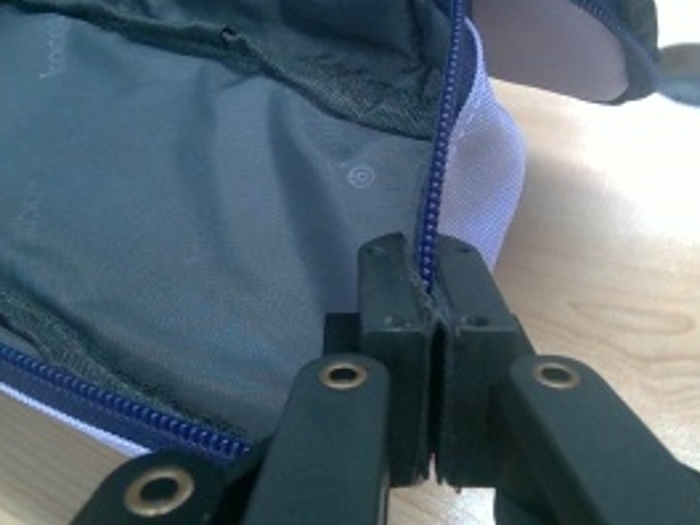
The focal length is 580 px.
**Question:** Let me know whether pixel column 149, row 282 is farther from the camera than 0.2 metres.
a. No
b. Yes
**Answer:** a.

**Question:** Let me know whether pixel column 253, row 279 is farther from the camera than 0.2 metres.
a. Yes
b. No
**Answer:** b.

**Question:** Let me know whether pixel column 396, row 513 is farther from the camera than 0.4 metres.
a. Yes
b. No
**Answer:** b.

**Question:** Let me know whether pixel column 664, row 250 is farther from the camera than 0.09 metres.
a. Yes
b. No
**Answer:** a.

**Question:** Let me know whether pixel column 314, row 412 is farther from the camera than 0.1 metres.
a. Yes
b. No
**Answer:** b.

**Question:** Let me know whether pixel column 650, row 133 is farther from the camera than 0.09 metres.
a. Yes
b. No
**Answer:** a.

